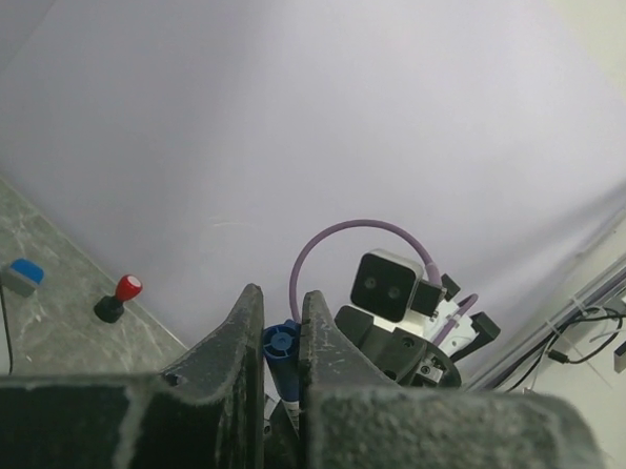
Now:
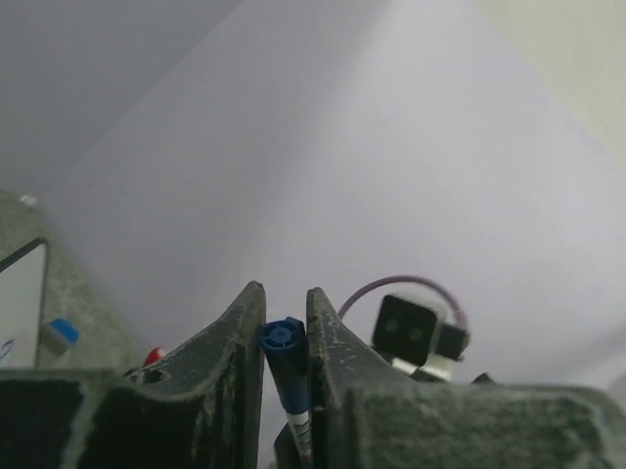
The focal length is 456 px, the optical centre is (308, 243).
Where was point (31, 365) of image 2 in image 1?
[0, 321]
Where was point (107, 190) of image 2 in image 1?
[42, 111]
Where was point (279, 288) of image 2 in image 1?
[241, 201]
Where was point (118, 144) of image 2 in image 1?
[43, 56]
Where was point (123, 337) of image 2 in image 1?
[90, 265]
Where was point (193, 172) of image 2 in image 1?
[133, 84]
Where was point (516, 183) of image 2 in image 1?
[475, 73]
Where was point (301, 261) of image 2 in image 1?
[261, 171]
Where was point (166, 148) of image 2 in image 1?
[99, 58]
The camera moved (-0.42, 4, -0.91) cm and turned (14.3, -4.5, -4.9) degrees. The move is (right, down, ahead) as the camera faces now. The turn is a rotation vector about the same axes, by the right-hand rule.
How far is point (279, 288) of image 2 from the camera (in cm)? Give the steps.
In image 1: (241, 201)
Lens distortion: small
Without the rotation = (241, 201) rotated by (-14.3, 4.5, 4.9) degrees = (276, 311)
Disparity in y = 311 − 288 = 23 px
Pixels from centre = 311 − 243 = 68 px
Depth = (focal length × move down − pixels from centre × move ahead) / disparity = (456 × 4 − 68 × (-0.91)) / 23 = (1824 − (-61.88)) / 23 = 1885.88 / 23 = 82.0 cm
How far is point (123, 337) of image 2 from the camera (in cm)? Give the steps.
In image 1: (90, 265)
Lens distortion: small
Without the rotation = (90, 265) rotated by (-14.3, 4.5, 4.9) degrees = (119, 362)
Disparity in y = 362 − 337 = 25 px
Pixels from centre = 362 − 243 = 119 px
Depth = (focal length × move down − pixels from centre × move ahead) / disparity = (456 × 4 − 119 × (-0.91)) / 25 = (1824 − (-108.29)) / 25 = 1932.29 / 25 = 77.3 cm
